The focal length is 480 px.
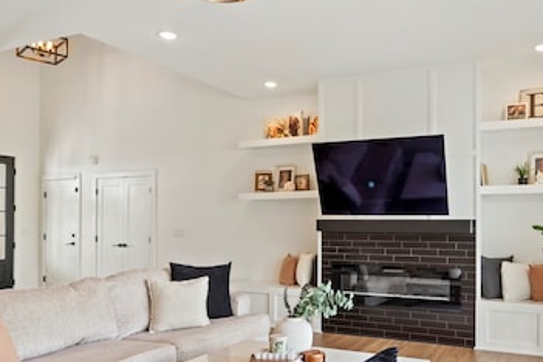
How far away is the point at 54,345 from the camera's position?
9.94 ft

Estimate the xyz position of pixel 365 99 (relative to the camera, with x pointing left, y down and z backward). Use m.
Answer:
(-1.01, -0.85, -5.03)

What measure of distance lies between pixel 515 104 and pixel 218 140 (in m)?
3.74

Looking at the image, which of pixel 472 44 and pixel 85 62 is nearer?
pixel 472 44

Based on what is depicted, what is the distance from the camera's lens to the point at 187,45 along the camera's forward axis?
448 cm

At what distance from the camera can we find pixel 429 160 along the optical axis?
446 centimetres

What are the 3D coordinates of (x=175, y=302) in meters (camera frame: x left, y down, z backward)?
(0.70, 0.91, -3.63)

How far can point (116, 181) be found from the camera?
7.59 meters

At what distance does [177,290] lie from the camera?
145 inches

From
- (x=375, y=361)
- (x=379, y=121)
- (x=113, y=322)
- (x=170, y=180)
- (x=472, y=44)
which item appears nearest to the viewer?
(x=375, y=361)

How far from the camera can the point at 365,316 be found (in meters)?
5.00

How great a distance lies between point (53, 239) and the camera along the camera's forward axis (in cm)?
830

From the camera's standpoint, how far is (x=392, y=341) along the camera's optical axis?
15.6ft

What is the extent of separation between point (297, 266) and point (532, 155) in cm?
284

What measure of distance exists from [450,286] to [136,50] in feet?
12.3

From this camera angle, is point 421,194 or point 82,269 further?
point 82,269

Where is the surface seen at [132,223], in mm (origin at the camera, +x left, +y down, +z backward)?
(2000, 654, -7392)

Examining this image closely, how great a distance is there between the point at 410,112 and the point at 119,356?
3.43m

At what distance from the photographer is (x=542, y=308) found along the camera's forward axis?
3905 millimetres

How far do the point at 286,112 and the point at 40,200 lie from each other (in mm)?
4777

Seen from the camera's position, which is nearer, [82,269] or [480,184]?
[480,184]

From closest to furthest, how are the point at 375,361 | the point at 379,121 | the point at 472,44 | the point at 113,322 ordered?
the point at 375,361 < the point at 113,322 < the point at 472,44 < the point at 379,121

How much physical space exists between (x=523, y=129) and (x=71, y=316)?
4.20 m
